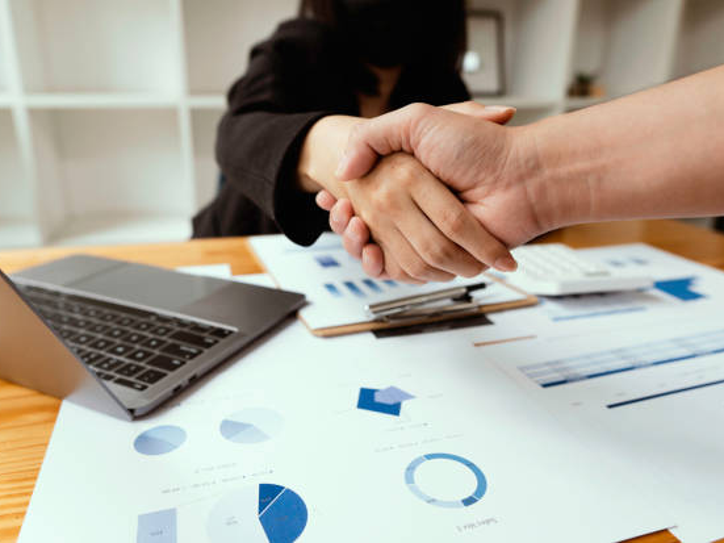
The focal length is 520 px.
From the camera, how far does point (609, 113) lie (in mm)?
399

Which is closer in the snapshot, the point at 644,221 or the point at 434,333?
the point at 434,333

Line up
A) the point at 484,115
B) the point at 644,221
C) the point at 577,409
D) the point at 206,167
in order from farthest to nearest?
1. the point at 206,167
2. the point at 644,221
3. the point at 484,115
4. the point at 577,409

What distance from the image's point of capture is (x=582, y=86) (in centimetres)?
209

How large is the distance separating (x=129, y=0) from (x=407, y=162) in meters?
1.68

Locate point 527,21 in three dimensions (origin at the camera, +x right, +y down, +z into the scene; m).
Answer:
(0.63, -0.95, 2.00)

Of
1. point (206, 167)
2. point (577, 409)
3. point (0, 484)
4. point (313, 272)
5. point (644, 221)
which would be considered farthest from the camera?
point (206, 167)

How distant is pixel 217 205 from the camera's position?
3.53ft

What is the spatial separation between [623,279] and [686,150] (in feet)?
0.93

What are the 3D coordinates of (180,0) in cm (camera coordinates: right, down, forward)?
(-52, -78, 149)

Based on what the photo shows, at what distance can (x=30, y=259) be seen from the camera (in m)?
0.72

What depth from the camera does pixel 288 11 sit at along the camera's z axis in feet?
6.09

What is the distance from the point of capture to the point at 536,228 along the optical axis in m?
0.47

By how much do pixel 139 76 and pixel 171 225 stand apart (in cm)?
53

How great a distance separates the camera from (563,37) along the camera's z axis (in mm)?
1825

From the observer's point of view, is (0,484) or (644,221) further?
(644,221)

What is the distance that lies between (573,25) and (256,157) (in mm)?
1587

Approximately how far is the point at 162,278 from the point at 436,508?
442mm

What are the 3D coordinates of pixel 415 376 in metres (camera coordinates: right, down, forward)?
(0.04, 0.09, 0.44)

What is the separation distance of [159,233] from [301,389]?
1.50 meters

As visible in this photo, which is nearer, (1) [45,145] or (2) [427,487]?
(2) [427,487]

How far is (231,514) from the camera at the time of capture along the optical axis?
0.94 feet

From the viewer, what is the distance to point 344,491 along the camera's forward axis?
1.01 feet
